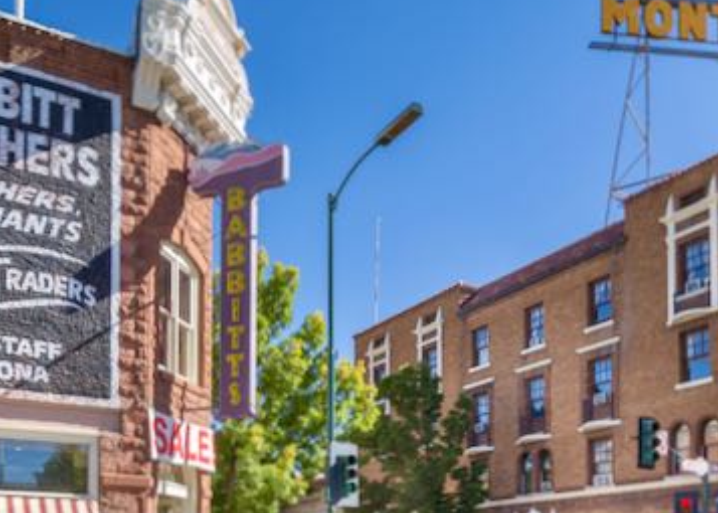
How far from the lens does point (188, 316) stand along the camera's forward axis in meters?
22.3

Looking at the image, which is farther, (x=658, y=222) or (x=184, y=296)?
(x=658, y=222)

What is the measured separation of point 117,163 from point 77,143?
2.34 feet

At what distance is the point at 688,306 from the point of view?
124 feet

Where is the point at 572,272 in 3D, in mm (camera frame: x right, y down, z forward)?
(7993, 607, 44537)

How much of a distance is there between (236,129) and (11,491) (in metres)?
8.14

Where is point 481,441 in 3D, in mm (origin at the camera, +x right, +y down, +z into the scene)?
(5114, 7702, 49515)

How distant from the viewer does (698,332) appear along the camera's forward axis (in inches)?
1497

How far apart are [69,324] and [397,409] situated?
30.6m

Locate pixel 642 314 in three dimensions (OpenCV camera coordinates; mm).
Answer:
(9641, 1984, 40240)

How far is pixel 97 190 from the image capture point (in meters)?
19.0

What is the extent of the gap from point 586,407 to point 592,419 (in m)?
0.62

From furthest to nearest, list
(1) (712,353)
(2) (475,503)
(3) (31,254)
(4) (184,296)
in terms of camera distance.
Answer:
(2) (475,503) > (1) (712,353) > (4) (184,296) > (3) (31,254)

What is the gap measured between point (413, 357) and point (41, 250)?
39.0 metres

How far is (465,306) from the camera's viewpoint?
2048 inches

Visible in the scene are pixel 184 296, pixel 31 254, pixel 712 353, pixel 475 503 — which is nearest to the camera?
pixel 31 254

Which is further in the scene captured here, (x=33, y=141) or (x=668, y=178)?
(x=668, y=178)

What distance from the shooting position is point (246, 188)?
21.2 meters

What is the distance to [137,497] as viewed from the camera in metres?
18.8

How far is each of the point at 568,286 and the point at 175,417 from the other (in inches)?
1038

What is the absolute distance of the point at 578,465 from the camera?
42681 millimetres

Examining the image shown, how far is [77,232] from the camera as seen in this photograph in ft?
61.4

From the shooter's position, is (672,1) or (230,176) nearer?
(230,176)
